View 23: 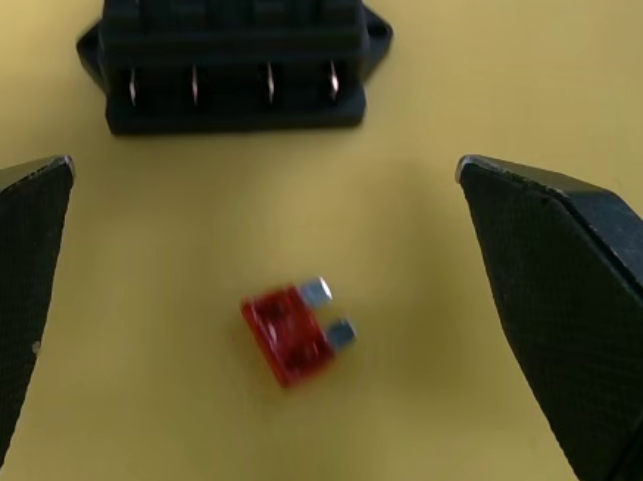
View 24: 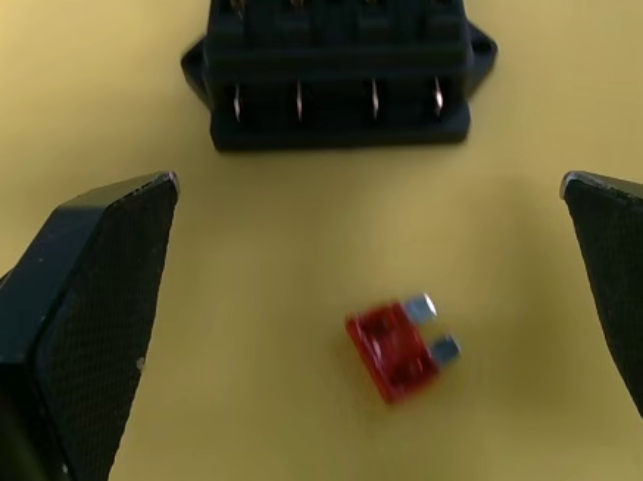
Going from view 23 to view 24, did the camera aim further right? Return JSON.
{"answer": "no"}
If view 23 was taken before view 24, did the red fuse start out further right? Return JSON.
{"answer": "no"}
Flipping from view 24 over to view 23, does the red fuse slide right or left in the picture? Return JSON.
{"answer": "left"}
